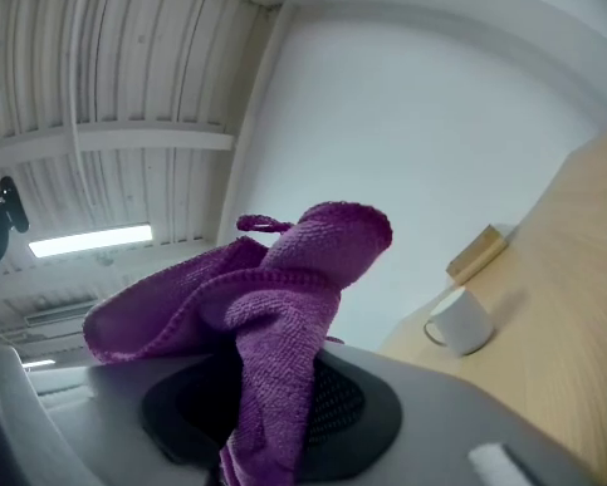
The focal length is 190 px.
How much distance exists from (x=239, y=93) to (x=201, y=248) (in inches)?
80.16

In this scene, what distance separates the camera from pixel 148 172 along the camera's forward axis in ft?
4.86

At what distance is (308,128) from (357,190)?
52.7cm

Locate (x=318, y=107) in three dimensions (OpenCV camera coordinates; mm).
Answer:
(110, -817, 1020)

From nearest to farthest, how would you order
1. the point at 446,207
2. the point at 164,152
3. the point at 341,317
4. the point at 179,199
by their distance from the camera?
the point at 446,207, the point at 341,317, the point at 164,152, the point at 179,199

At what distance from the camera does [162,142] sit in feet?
3.87

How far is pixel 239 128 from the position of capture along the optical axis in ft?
4.82

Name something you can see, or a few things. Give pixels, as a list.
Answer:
- mug [456,319]

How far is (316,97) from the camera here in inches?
39.98

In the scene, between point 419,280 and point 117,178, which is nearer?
point 419,280

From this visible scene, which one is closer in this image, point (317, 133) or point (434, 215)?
point (434, 215)

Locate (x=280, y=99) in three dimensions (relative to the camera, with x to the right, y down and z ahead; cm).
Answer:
(-14.0, -106.6, 121.8)

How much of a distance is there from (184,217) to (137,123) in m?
1.28

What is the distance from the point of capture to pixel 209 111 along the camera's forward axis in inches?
57.16

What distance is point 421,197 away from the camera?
2.475ft

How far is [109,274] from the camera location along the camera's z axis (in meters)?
1.85

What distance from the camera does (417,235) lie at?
2.603 ft

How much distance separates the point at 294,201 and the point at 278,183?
0.725 feet
